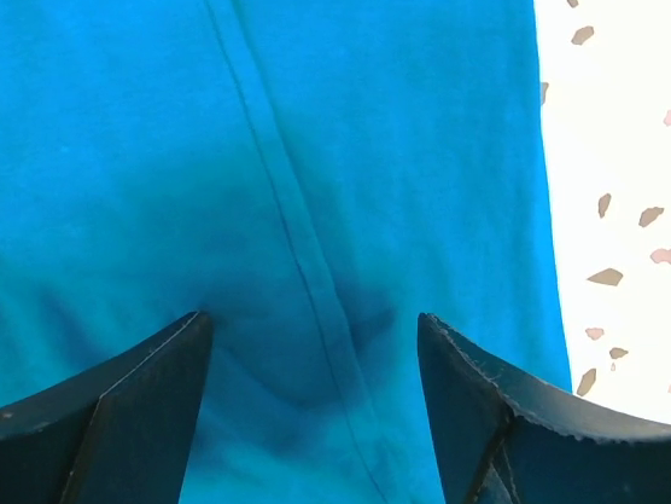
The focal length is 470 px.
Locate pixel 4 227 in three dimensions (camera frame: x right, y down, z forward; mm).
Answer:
(-93, -7, 131)

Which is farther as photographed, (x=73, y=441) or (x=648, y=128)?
(x=648, y=128)

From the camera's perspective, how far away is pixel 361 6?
5.56 inches

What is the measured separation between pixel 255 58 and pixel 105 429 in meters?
0.105

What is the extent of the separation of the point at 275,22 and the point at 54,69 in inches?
2.42

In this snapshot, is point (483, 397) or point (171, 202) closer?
point (483, 397)

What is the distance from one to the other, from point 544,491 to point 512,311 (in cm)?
12.7

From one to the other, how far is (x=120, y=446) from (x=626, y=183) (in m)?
0.196

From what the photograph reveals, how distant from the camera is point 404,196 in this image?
16.0 centimetres

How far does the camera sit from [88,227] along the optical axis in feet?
0.447

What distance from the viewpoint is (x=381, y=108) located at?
15.1 cm

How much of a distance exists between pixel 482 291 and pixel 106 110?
0.455ft

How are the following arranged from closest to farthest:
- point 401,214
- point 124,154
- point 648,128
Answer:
point 124,154 → point 401,214 → point 648,128

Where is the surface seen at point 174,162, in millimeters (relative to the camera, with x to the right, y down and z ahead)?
(-47, -26, 138)

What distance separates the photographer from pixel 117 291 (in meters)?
0.142

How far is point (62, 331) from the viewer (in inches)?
5.52

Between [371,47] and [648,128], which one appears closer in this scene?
[371,47]

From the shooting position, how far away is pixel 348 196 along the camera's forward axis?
0.508 feet

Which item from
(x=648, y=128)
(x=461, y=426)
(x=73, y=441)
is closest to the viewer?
(x=73, y=441)

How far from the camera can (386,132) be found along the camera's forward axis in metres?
0.153

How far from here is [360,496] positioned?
0.598 feet

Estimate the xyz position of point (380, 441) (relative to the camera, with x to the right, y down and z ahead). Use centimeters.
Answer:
(1.7, 7.2, 17.9)

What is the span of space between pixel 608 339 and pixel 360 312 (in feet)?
0.382
